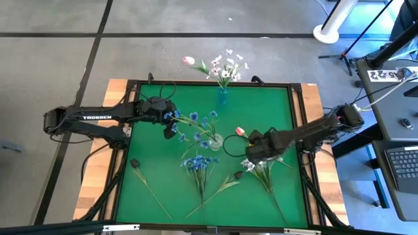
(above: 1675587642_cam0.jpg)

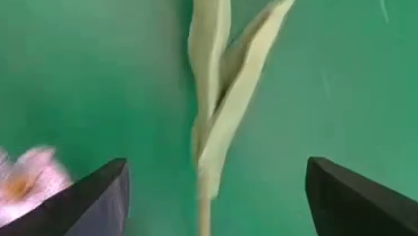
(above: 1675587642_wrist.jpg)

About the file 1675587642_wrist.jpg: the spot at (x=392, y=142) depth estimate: 0.192 metres
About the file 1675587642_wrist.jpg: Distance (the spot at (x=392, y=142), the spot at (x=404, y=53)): 0.045 metres
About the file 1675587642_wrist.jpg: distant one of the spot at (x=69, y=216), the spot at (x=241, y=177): the spot at (x=241, y=177)
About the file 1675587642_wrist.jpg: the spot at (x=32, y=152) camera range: 0.149 metres
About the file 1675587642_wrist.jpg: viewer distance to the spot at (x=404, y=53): 0.191 metres
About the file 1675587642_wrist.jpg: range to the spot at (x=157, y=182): 0.164 metres
